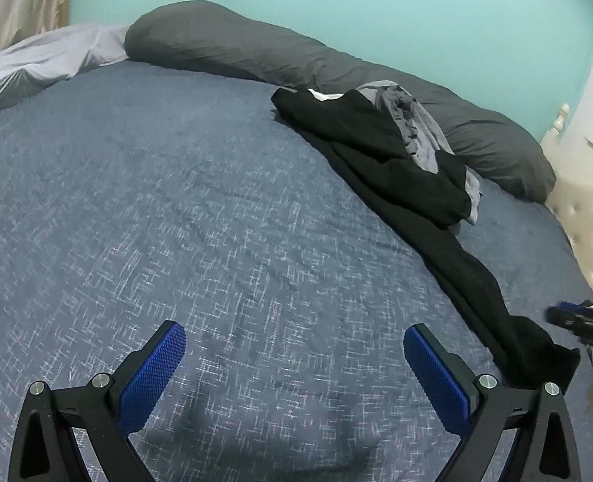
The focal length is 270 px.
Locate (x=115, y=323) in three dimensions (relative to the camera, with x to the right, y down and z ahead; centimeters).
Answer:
(-14.4, 6.6, 17.1)

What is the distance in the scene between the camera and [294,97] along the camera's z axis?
50.9 cm

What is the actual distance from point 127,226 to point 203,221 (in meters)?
0.08

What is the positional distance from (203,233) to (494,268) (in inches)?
19.70

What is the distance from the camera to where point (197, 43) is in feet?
2.03

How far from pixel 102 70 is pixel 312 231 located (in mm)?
907

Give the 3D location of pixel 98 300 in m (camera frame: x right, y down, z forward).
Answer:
(-0.166, 0.050, 0.175)

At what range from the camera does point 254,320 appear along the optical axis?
0.22 metres

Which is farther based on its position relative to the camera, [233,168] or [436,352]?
[233,168]

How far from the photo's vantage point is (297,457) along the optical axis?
150mm

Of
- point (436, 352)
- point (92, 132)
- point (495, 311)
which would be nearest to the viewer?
point (436, 352)

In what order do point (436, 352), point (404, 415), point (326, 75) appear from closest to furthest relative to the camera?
point (436, 352) → point (404, 415) → point (326, 75)

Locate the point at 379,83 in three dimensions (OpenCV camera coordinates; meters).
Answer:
(0.240, -0.457, 0.651)

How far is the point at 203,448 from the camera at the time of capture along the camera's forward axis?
136mm

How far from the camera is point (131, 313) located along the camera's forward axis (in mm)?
182

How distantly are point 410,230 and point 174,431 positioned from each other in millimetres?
367

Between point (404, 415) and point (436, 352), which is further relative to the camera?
point (404, 415)

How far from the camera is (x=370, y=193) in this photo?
40.0cm

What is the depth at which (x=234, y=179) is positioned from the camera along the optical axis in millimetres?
344

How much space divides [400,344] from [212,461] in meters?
0.20

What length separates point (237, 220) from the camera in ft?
0.95

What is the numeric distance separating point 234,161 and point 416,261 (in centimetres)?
29.4
